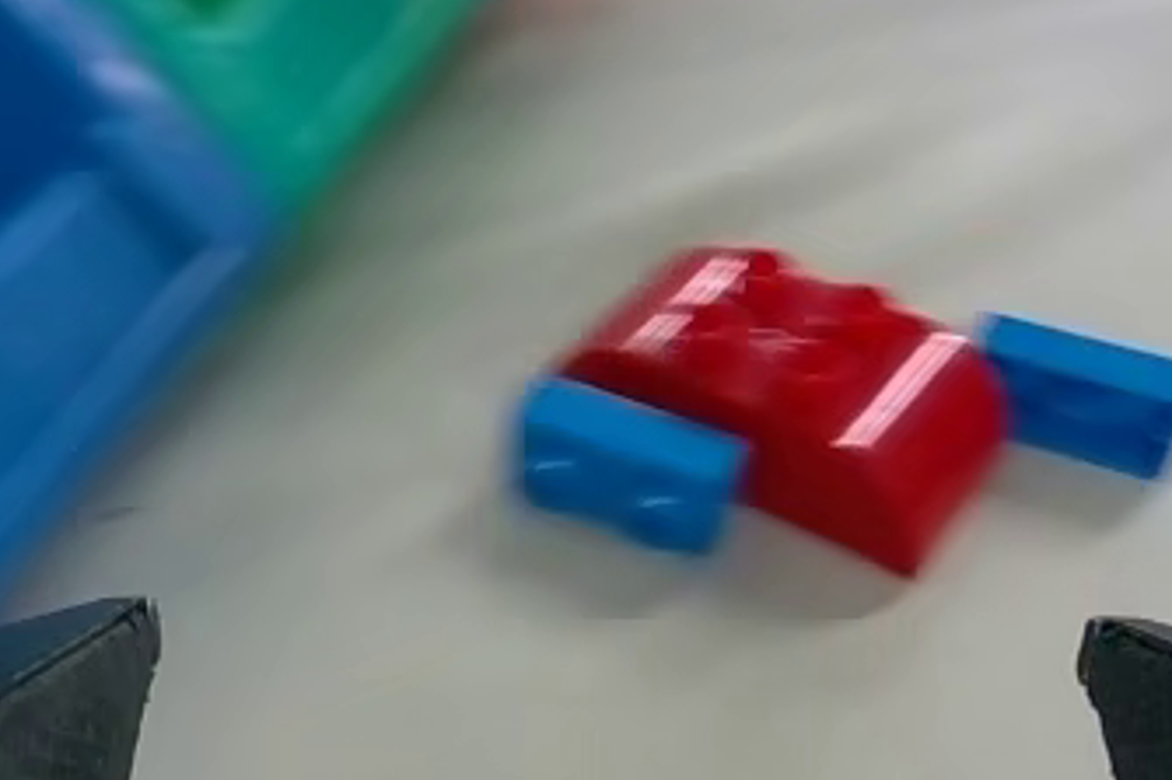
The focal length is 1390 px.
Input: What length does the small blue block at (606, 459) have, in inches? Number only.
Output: 1.2
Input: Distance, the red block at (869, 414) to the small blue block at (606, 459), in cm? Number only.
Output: 3.6
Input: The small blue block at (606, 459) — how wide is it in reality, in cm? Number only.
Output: 1.7
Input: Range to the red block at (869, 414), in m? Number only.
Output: 0.185
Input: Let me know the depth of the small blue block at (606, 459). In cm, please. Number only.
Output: 19.1
